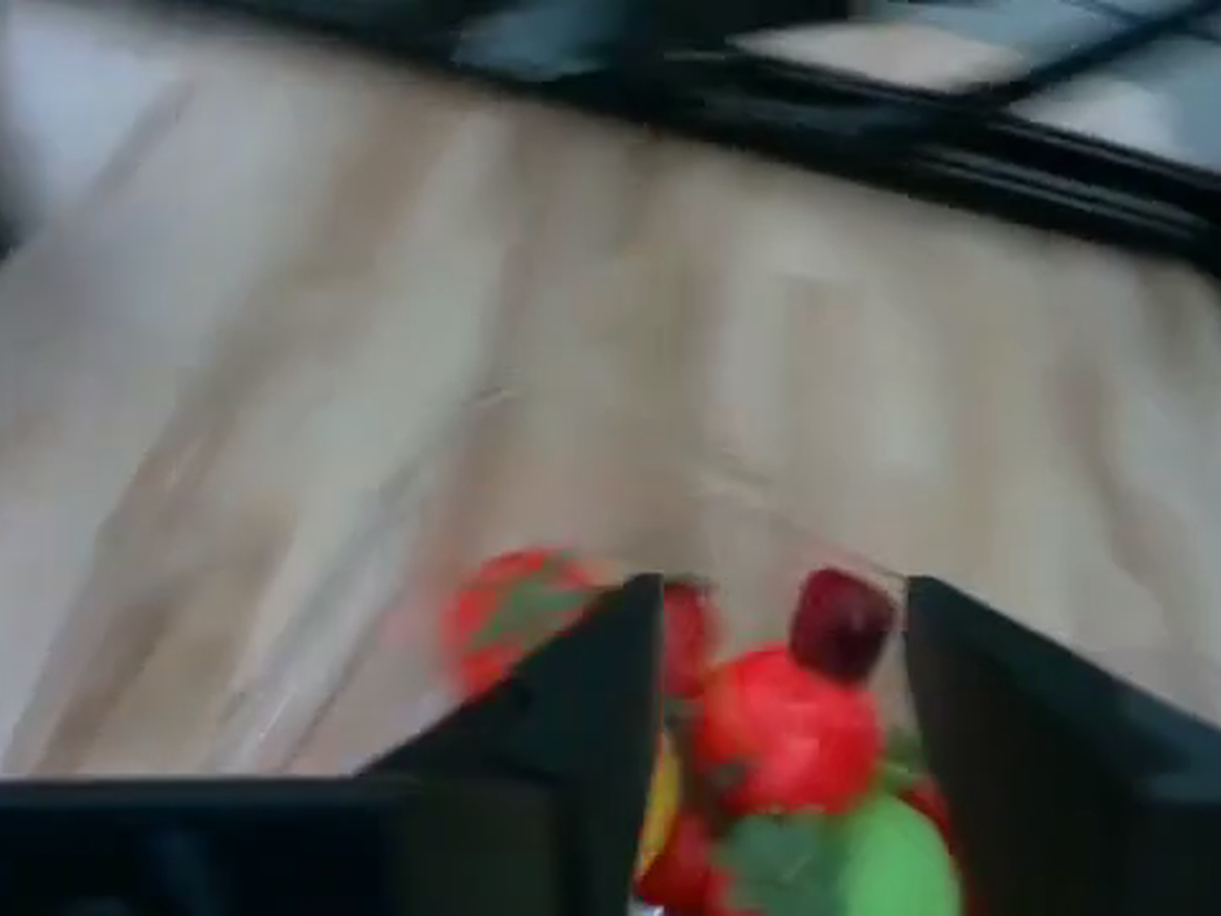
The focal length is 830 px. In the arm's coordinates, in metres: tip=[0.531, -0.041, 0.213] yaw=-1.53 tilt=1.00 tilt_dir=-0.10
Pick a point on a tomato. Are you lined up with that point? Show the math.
Tomato: pixel (787, 734)
Spot straight below the gripper: (612, 879)
Offset right in the picture: about 0.043 m
Offset up in the picture: about 0.032 m
Picture right, in the arm's axes = (cos(yaw), sin(yaw)) = (cos(-1.53), sin(-1.53)) = (0.041, -0.999)
Picture up, in the arm's axes = (-sin(yaw), cos(yaw)) = (0.999, 0.041)
Move = offset right * picture right + offset up * picture up = 0.043 * (0.041, -0.999) + 0.032 * (0.999, 0.041) = (0.034, -0.042) m
Goal = tip + move = (0.531, -0.041) + (0.034, -0.042) = (0.565, -0.083) m
Length of the move = sqrt(0.034^2 + (-0.042)^2) = 0.054 m
Lined up (within 0.02 m)? 0.054 >= 0.02, so no
